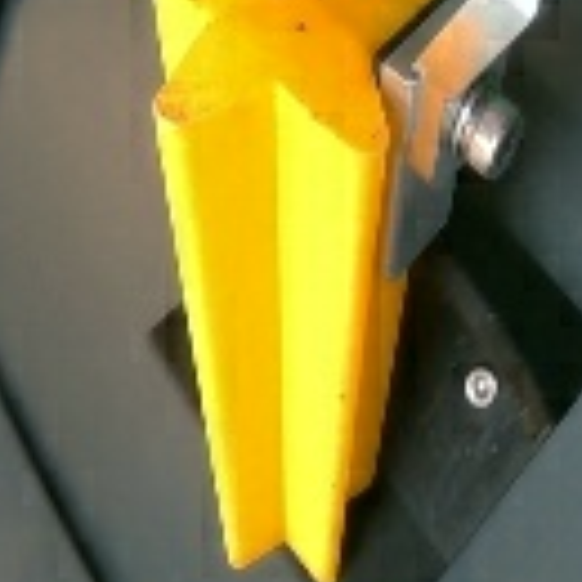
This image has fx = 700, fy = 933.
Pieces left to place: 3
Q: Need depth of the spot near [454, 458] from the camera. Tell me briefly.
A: 23.4cm or so.
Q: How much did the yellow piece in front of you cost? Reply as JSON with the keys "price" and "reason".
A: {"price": null, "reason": "I can't tell the price from what the camera shows"}
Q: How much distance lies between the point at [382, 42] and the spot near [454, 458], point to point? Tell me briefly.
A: Looks like 14.3cm.
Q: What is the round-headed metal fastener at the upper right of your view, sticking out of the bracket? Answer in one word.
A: Bolt
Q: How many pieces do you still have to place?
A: I have 3 pieces left to place.
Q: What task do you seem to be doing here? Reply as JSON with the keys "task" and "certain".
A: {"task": "possibly holding or positioning a yellow ridged piece", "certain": false}
